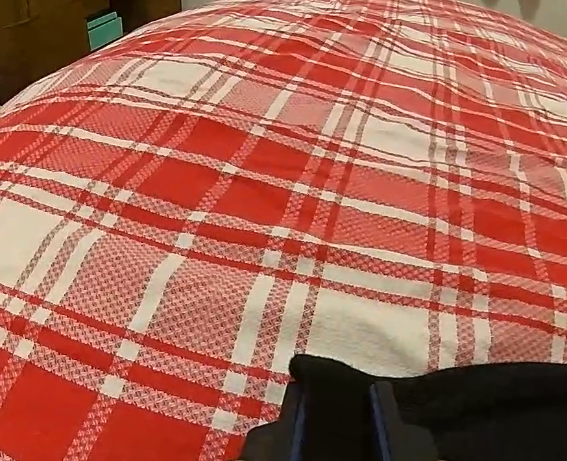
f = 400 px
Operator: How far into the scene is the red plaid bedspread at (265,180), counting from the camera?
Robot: 19.2 cm.
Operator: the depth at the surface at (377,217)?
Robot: 17.9 cm.
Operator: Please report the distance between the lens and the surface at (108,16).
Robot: 157.7 cm.
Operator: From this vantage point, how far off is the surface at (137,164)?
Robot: 18.9 cm.
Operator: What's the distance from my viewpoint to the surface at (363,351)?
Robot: 12.6 cm.
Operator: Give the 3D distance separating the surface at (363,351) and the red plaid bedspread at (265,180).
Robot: 9.8 cm.
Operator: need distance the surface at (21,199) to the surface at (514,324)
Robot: 22.9 cm.
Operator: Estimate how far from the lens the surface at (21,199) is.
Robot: 16.5 cm.
